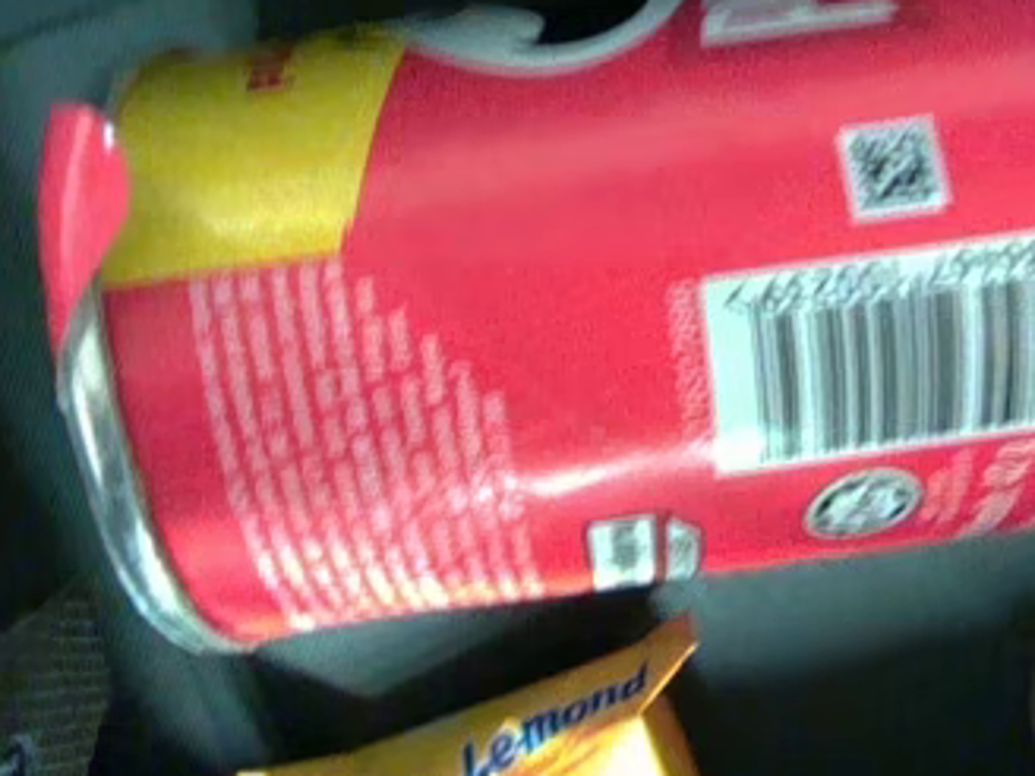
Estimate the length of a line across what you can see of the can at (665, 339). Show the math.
True size ≈ 5.3 cm
Opposite edges: (618, 12), (699, 571)
Size in the image = √((699 − 618)² + (571 − 12)²) = 565 px
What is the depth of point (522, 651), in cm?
16.4
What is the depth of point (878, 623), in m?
0.164
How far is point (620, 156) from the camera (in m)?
0.086
